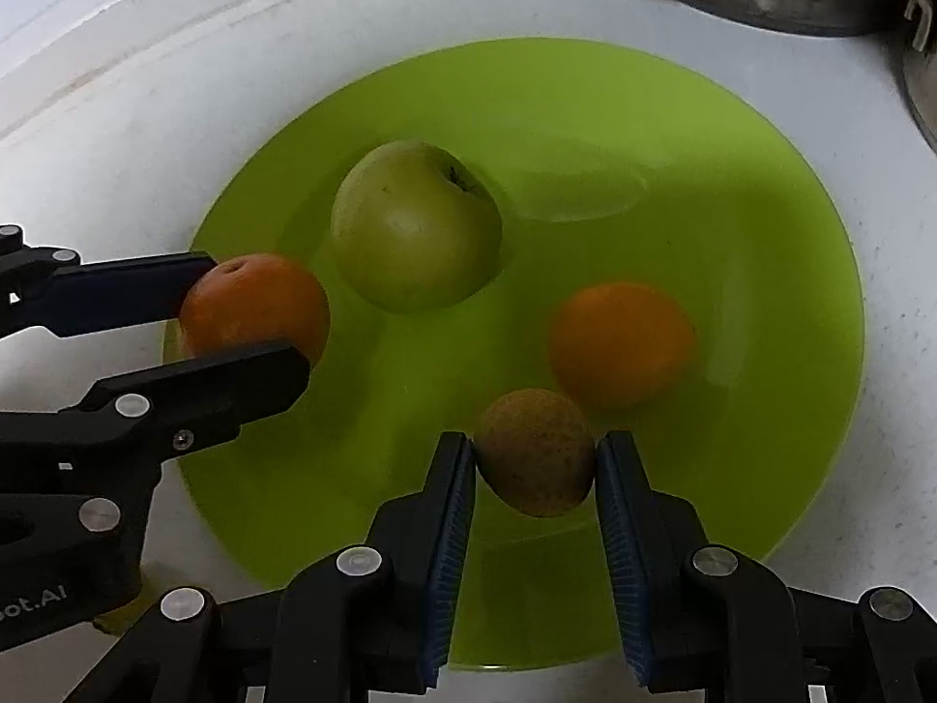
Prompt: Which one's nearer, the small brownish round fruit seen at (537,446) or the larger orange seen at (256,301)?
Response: the small brownish round fruit

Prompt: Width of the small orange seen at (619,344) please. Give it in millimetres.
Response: 37 millimetres

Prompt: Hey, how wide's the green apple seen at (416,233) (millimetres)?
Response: 50 millimetres

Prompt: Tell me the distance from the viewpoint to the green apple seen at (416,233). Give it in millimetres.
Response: 151 millimetres

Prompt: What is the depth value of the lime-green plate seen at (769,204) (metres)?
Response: 0.180 metres

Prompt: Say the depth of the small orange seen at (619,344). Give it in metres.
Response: 0.141 metres

